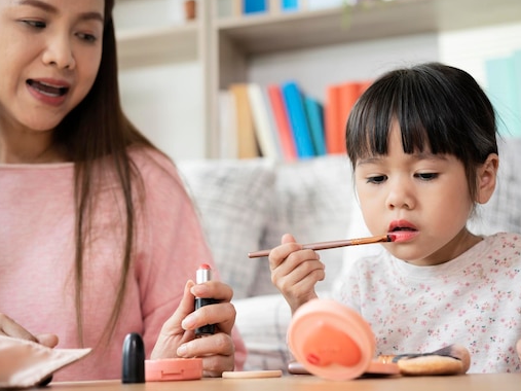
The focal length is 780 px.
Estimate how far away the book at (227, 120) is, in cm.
287.7
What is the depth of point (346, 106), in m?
2.754
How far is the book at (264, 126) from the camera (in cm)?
284.8
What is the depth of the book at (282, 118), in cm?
284.6
